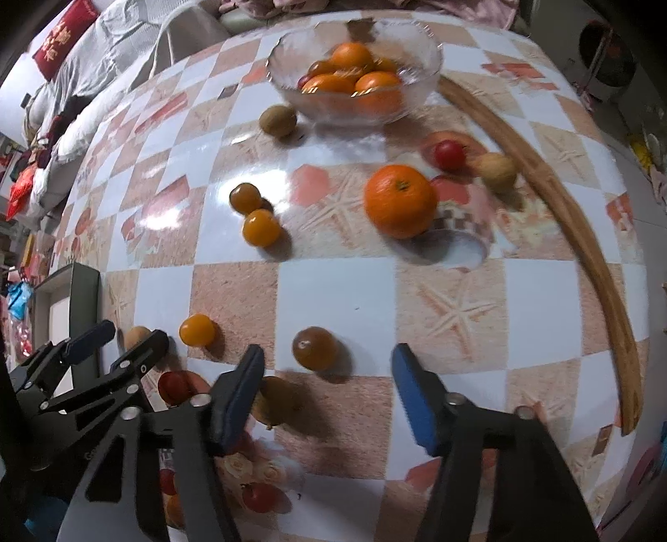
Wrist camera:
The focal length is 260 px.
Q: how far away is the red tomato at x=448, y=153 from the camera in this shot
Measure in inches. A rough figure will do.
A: 5
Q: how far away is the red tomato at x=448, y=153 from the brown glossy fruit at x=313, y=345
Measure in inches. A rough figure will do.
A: 5
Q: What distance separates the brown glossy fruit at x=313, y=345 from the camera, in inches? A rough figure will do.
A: 5
